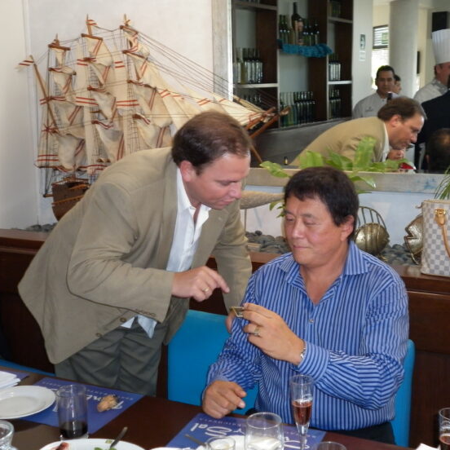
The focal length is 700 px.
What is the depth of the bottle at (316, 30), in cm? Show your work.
Edge pixels: (315, 20), (317, 44)
True size ≈ 24.6 cm
Apparent size = √((317 − 315)² + (44 − 20)²) = 24 px
Distance from the camera = focal length × true size / apparent size = 700 × 24.6 / 24 = 717.5 cm
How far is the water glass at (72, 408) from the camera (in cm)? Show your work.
Edge pixels: (71, 384), (73, 439)
True size ≈ 14.2 cm
Apparent size = √((73 − 71)² + (439 − 384)²) = 55 px
Distance from the camera = focal length × true size / apparent size = 700 × 14.2 / 55 = 180.7 cm
